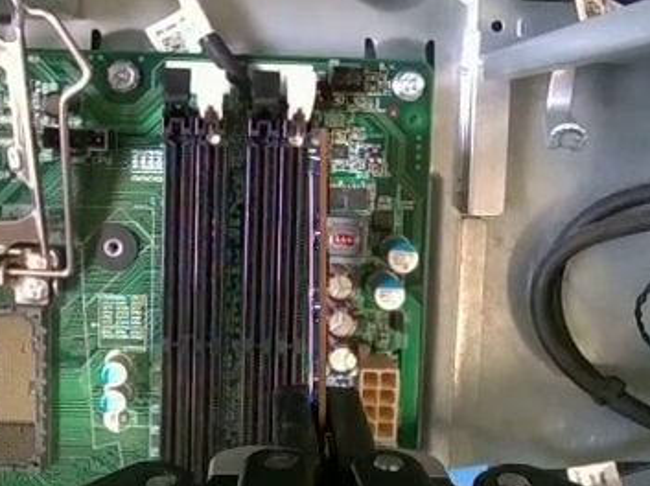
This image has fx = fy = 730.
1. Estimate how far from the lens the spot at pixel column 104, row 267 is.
I'd say 18.3 centimetres.
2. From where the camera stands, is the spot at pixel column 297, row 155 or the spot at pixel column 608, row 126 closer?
The spot at pixel column 297, row 155, I think.
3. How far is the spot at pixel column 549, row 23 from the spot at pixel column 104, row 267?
Close to 13.1 centimetres.
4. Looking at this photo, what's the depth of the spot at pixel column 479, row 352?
Estimated at 21.2 centimetres.
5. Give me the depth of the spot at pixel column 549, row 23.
Its depth is about 19.0 centimetres.
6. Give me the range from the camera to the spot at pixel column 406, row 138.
It's about 18.8 centimetres away.
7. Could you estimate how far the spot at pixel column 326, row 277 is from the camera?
Maybe 18.4 centimetres.
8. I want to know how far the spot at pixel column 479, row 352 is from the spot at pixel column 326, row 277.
That's roughly 5.6 centimetres.
